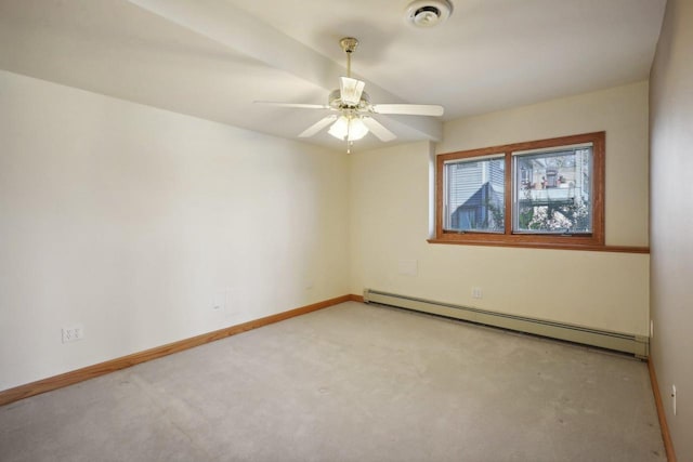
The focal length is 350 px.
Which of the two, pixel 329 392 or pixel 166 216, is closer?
pixel 329 392

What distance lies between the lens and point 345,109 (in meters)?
2.36

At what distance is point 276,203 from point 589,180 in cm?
326

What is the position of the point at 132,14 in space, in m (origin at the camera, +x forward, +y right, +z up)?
(1.68, -1.03, 1.05)

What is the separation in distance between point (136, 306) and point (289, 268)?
1.71 metres

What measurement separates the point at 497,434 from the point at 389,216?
305 centimetres

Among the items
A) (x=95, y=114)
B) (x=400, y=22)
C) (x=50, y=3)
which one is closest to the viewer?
(x=50, y=3)

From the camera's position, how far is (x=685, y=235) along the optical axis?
1.41 metres

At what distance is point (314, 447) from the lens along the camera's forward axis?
5.98 ft

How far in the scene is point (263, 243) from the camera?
3.96 m

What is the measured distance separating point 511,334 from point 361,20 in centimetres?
320

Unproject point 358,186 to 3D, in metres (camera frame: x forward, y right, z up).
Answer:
(4.98, 0.18, 0.64)

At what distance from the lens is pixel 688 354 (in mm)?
1363

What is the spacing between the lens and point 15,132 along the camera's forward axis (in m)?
2.33

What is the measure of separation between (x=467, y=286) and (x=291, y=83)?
2.89m

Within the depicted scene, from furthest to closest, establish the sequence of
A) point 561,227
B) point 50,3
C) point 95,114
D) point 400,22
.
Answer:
point 561,227, point 95,114, point 400,22, point 50,3

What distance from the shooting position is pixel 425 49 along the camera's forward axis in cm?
249

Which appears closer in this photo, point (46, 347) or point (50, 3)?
point (50, 3)

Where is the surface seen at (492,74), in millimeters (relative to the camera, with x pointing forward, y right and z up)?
(2896, 1215, 1309)

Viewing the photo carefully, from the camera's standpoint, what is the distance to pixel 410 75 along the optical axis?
293 centimetres

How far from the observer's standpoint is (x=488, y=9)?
2039 millimetres

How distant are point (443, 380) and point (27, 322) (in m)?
2.95
